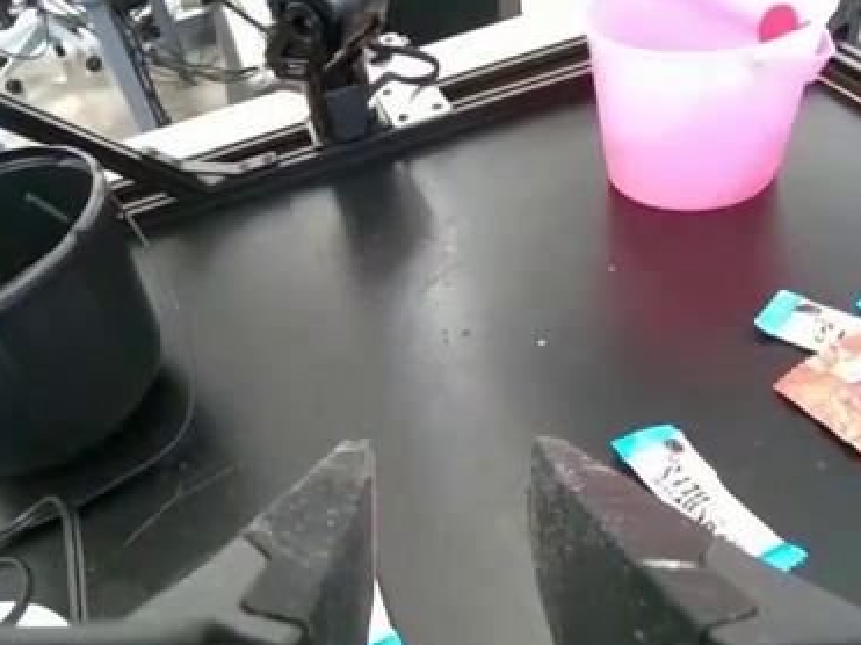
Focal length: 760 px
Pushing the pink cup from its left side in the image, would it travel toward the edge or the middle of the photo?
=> the edge
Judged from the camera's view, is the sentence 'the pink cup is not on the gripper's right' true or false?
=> false
